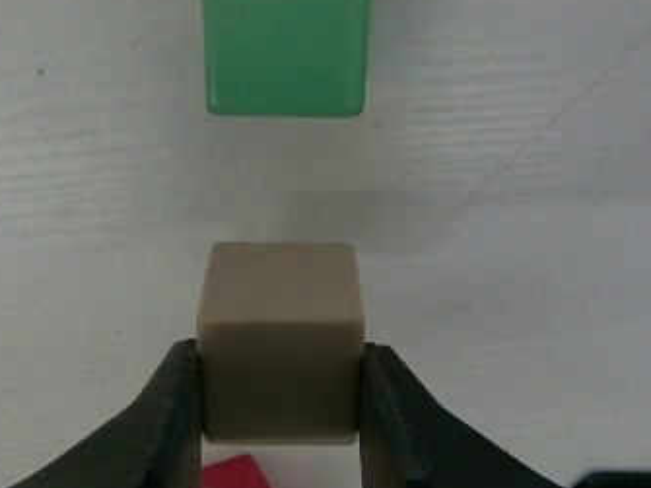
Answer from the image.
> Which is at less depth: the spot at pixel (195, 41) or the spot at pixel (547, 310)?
I'd say the spot at pixel (195, 41).
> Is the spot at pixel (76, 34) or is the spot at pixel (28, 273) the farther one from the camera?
The more distant is the spot at pixel (28, 273).
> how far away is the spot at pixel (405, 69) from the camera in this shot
I'd say 0.169 metres.
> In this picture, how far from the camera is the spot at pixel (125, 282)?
Roughly 0.193 metres.
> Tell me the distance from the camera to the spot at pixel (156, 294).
Estimated at 0.195 metres.
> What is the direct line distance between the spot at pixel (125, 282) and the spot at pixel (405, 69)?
Close to 0.087 metres.
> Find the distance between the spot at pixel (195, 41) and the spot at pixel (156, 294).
Just about 0.066 metres.
